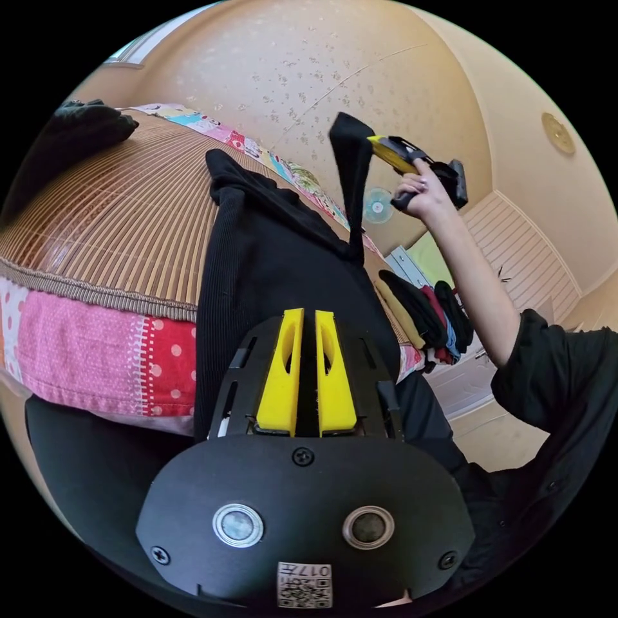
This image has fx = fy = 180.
What depth would a depth sensor at the camera report for the point at (418, 352)? Reply in plain English.
=> 68.4 cm.
distance from camera to the point at (263, 413)? Reply in plain English.
=> Its depth is about 6.3 cm.
Tell me: the point at (202, 303) or the point at (310, 158), which is nearer the camera? Reply in plain English.
=> Closer: the point at (202, 303)
Next: the point at (204, 327) or the point at (187, 270), which is closer to the camera? Reply in plain English.
=> Looks like the point at (204, 327).
distance from camera to the point at (155, 388)? Reply in plain English.
=> Estimated at 10.2 cm.
Find the distance between the point at (310, 158) and the point at (204, 327). Reply in plain English.
=> It comes to 186.1 cm.
